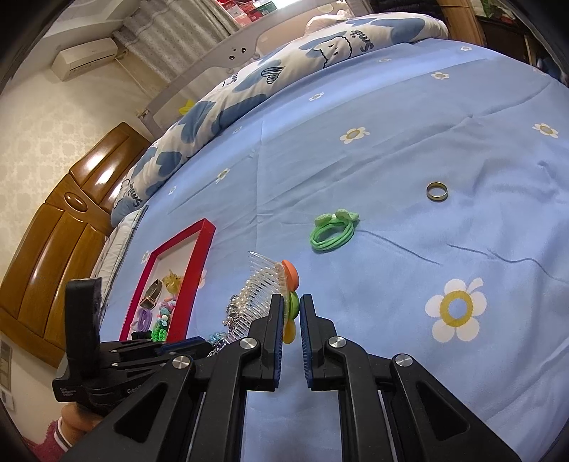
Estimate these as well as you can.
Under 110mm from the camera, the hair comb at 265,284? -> No.
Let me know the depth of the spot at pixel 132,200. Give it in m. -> About 0.899m from the camera.
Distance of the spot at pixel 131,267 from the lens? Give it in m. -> Looks like 0.577m.
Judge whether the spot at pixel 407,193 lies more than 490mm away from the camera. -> No.
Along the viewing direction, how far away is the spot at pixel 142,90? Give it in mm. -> About 1563mm from the camera.
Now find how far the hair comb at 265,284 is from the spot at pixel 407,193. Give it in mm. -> That's roughly 171mm.
